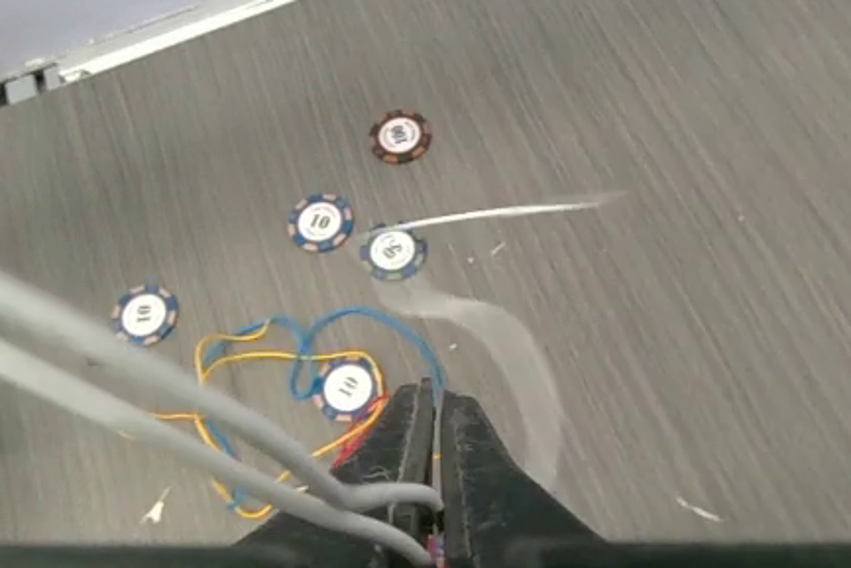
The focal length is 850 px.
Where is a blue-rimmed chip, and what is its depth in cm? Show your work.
Location: (321, 217)
Endpoints: (287, 224), (352, 224)
Span in the image = 352 - 287 = 65 px
Real span ≈ 4.1 cm
Depth = focal length * real span / span in the image = 850 * 4.1 / 65 = 53.6 cm
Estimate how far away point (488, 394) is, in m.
0.478
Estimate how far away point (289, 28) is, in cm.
59.8
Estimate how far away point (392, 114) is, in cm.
55.8
